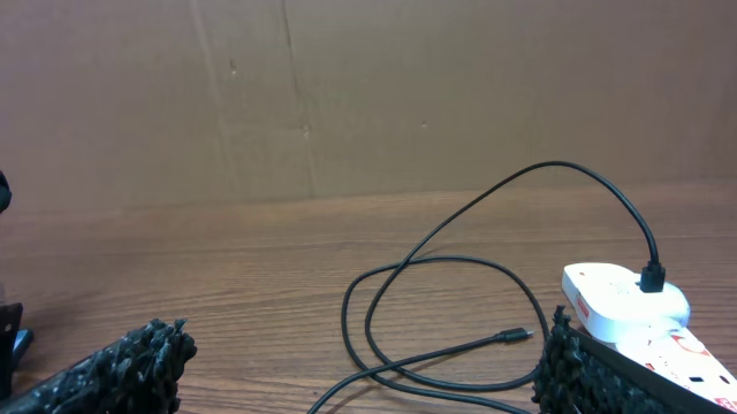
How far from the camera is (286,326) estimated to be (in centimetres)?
37.4

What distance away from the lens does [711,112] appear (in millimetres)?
533

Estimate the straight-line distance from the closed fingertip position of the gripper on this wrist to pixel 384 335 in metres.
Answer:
0.268

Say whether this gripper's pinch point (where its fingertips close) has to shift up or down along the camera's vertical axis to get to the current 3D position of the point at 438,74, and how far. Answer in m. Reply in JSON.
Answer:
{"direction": "up", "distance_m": 0.231}

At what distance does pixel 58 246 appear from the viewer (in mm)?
595

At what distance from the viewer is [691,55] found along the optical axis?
1.661 ft

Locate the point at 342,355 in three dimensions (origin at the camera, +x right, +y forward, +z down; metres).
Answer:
(-0.020, 0.331, 0.134)

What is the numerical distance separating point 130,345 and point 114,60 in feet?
2.260

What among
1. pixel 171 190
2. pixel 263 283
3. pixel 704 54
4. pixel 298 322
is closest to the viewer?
pixel 298 322

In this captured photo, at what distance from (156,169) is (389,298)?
0.521m

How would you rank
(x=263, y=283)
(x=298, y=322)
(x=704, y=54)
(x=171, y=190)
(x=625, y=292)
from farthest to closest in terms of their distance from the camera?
(x=171, y=190) > (x=704, y=54) > (x=263, y=283) > (x=298, y=322) > (x=625, y=292)

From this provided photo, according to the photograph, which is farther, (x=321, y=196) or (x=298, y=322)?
(x=321, y=196)

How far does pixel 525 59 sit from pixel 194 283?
21.38 inches

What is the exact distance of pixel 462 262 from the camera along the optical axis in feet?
1.444

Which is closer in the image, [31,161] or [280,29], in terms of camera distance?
[280,29]

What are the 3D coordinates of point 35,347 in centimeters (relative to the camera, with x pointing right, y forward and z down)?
(-34.2, 38.4, 14.8)

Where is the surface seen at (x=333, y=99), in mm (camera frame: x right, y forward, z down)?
(-50, 589, -167)

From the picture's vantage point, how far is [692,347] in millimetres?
270

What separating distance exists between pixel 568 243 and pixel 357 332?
281mm

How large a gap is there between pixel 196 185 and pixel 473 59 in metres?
0.518

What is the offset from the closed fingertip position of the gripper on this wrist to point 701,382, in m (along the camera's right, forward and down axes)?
(0.223, 0.150, 0.082)

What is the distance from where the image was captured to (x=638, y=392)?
2.50 inches

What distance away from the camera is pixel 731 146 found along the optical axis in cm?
54.8

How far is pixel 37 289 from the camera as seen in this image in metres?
0.485

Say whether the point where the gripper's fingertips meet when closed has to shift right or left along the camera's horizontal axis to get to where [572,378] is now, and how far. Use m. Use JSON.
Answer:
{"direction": "right", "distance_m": 0.047}

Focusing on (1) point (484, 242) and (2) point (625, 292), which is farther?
(1) point (484, 242)

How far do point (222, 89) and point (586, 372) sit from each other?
2.078 ft
